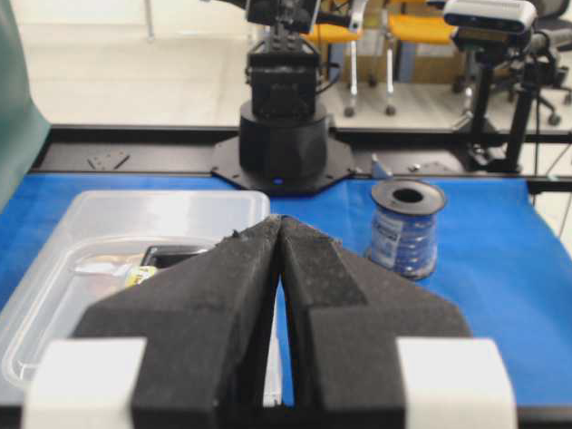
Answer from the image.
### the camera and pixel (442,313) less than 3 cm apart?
no

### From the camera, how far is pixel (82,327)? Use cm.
6.4 cm

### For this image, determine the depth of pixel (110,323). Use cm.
6.4 cm

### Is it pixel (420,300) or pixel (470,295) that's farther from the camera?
pixel (470,295)

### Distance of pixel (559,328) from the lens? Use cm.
8.9 cm

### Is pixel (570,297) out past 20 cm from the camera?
no

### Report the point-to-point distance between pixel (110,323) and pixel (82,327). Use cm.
0.3 cm

